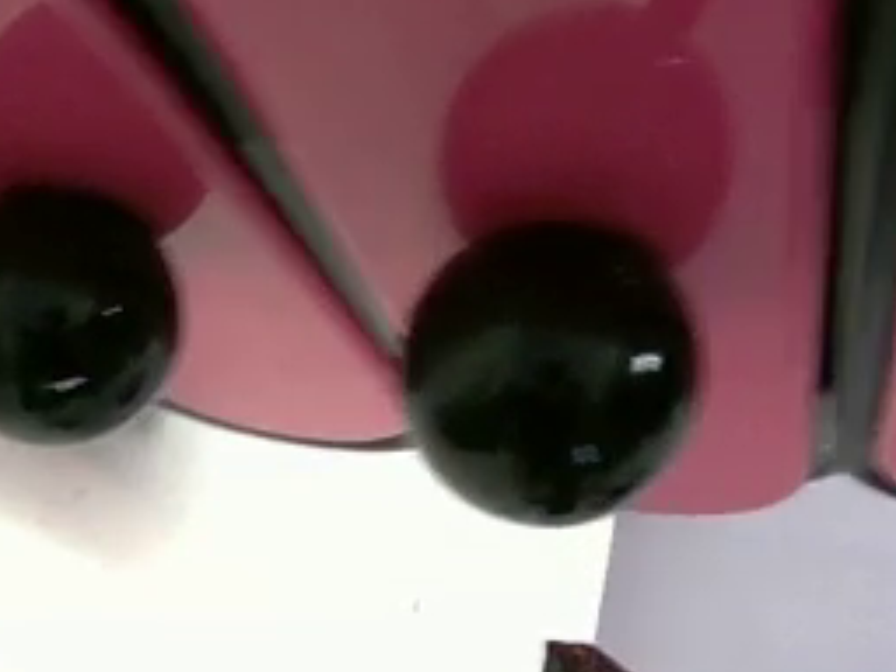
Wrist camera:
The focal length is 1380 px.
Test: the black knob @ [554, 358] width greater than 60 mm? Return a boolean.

false

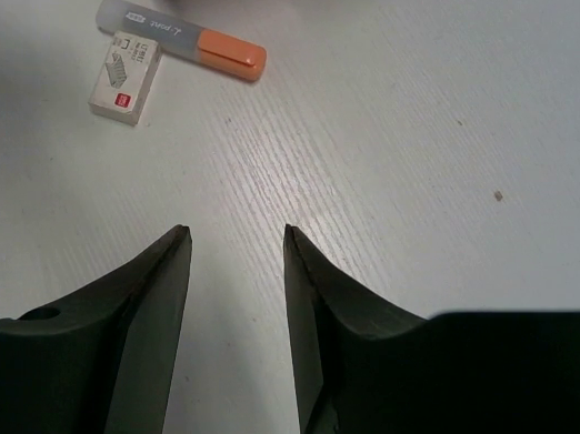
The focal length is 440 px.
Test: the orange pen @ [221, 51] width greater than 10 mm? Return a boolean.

true

